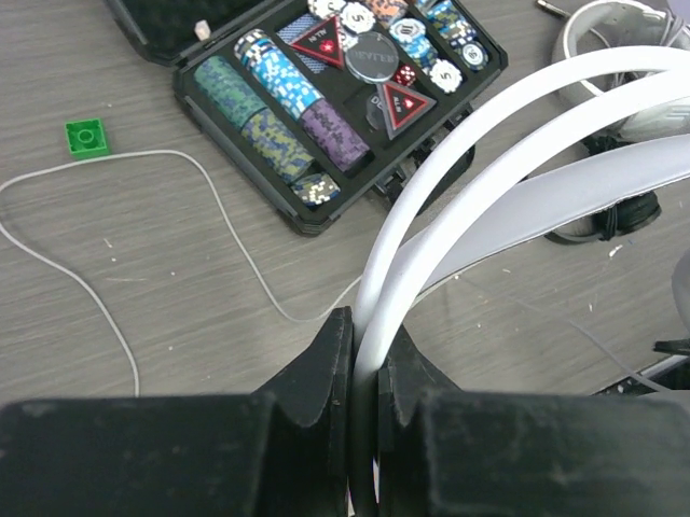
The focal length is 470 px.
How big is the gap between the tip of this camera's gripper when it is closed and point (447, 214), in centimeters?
6.4

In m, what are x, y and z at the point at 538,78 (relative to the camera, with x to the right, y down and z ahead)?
(0.045, -0.042, 0.106)

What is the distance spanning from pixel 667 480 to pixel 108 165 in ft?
1.733

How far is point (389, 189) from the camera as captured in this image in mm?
492

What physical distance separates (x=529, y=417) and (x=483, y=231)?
93 millimetres

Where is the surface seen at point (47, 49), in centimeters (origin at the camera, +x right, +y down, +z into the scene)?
(-30.1, -21.3, 48.7)

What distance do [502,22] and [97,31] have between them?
49.7 centimetres

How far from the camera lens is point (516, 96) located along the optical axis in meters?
0.106

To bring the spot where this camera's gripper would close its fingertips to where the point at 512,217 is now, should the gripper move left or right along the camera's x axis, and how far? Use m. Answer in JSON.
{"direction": "right", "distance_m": 0.038}

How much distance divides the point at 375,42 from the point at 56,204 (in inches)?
14.28

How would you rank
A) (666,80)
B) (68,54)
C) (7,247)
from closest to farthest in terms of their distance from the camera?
(666,80) < (7,247) < (68,54)

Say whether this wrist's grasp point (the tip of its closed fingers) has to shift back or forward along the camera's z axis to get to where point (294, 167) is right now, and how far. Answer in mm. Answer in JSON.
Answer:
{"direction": "forward", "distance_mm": 299}

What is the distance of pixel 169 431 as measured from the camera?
33mm

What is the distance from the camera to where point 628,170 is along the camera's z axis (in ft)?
0.390

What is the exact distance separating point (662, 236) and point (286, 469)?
72.7 centimetres

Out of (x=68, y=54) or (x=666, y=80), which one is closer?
(x=666, y=80)

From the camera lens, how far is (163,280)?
468 millimetres

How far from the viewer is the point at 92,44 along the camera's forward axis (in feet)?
1.631

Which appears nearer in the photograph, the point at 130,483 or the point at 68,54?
the point at 130,483

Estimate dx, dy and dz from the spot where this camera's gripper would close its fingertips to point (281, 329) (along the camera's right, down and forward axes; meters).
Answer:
(-0.070, 0.054, 0.335)

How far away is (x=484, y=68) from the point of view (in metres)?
0.539

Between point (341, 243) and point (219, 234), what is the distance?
128 millimetres

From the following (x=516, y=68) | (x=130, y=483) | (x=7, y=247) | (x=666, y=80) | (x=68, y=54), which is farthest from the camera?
(x=516, y=68)

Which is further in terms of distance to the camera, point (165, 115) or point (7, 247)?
point (165, 115)

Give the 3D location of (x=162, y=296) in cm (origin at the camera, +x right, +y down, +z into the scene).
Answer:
(-17.8, 3.8, 46.5)

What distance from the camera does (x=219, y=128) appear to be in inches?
18.04

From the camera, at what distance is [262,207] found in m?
0.503
